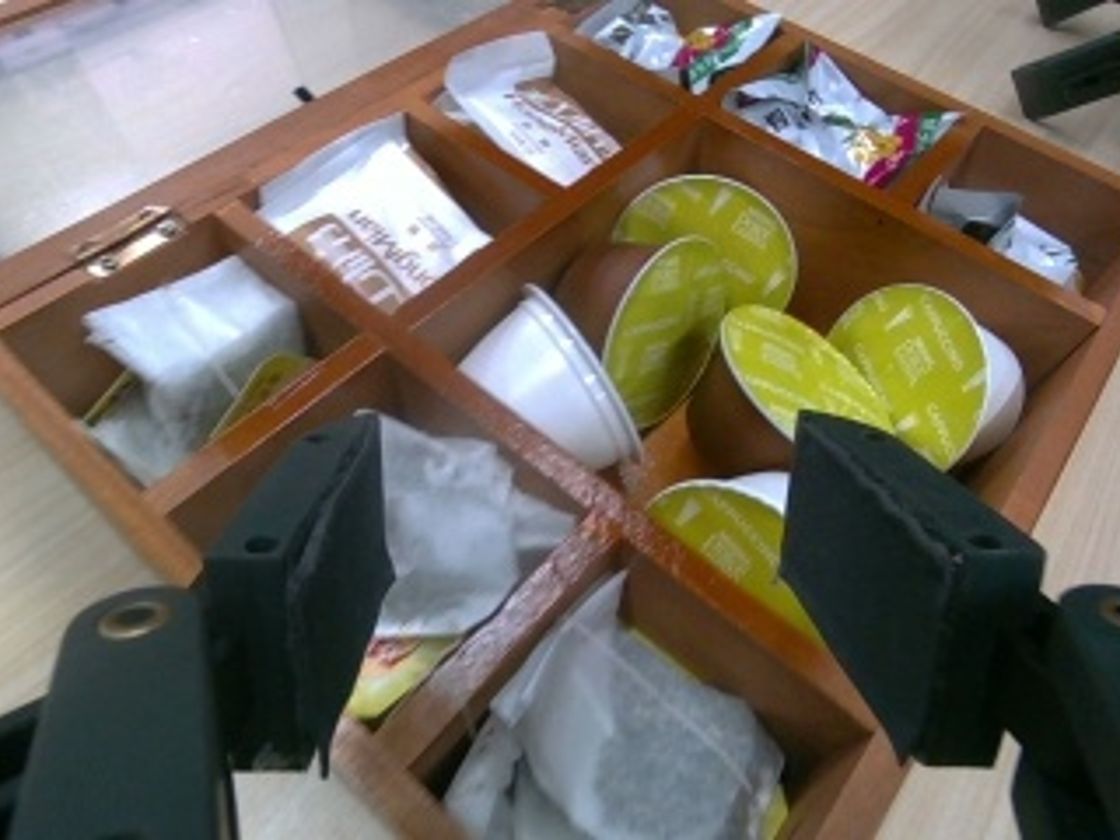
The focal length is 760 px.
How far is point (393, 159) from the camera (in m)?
0.213
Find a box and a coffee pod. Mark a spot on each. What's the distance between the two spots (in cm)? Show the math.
Box: at (5, 281), depth ≈ 17.4 cm
Coffee pod: at (533, 362), depth ≈ 17.2 cm
Offset across the image ≈ 12.3 cm
Depth offset = 17.4 - 17.2 = 0.2 cm
Straight-line distance = √(offset across the image² + depth offset²) = √(12.3² + 0.2²) = 12.3 cm
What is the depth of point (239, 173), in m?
0.197
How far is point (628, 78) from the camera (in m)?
0.235
